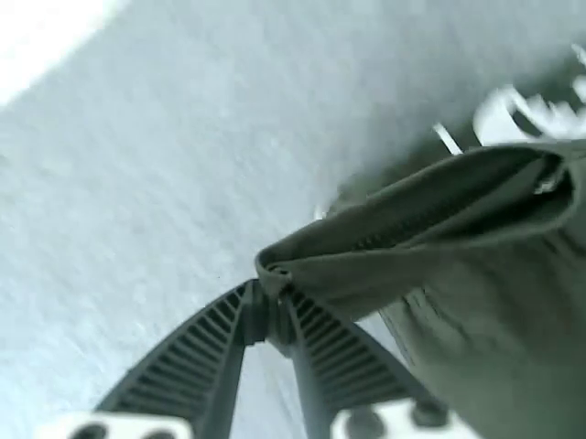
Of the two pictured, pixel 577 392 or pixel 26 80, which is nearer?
pixel 577 392

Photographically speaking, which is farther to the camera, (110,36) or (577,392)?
(110,36)

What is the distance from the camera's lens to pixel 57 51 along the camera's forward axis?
1.263ft

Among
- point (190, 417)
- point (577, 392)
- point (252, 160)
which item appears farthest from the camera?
point (252, 160)

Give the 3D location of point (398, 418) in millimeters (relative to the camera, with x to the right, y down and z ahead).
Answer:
(19, 36, 75)

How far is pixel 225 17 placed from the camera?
333 mm

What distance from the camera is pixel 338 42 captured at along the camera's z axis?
302 millimetres

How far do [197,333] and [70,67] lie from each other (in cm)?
36.8

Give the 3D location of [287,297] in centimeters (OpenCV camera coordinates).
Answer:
(-0.1, 2.3, 12.1)

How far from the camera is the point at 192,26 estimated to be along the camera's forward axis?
1.119 feet

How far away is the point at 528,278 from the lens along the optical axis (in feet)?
0.78

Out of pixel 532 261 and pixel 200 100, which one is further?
pixel 200 100

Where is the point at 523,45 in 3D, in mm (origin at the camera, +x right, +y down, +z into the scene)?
(148, -112, 264)

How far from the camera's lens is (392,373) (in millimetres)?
88

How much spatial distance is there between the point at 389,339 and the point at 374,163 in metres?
0.12

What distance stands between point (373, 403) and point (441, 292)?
0.604 feet

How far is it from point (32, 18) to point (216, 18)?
0.17 metres

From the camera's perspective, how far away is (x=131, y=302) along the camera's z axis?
33.2cm

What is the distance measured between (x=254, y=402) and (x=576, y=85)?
0.29 metres

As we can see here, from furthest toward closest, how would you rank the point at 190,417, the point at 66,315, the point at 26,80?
the point at 26,80 → the point at 66,315 → the point at 190,417

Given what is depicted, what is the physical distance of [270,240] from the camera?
11.88 inches

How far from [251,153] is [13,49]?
0.865ft

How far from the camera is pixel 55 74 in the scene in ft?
1.25
